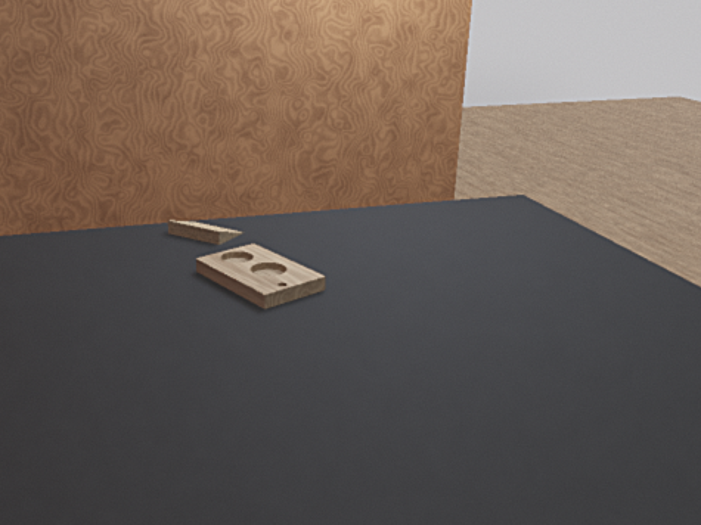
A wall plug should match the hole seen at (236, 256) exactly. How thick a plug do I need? 4.2 centimeters
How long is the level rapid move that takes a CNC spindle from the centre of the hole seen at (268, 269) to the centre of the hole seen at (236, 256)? 5.7 centimeters
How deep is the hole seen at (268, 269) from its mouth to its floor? 0.9 centimeters
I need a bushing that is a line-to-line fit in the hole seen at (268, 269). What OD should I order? 4.5 centimeters
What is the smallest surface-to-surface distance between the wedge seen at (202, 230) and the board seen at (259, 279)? 6.4 centimeters
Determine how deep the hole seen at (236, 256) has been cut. 0.9 centimeters
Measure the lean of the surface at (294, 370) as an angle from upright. 90 deg
